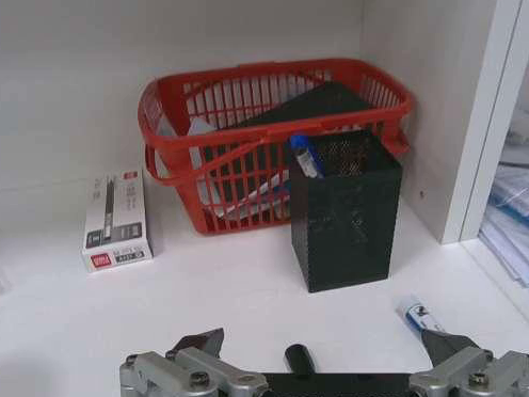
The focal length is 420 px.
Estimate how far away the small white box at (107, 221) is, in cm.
39.2
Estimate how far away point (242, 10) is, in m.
0.434
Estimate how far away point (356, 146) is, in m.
0.352
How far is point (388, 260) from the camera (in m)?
0.344
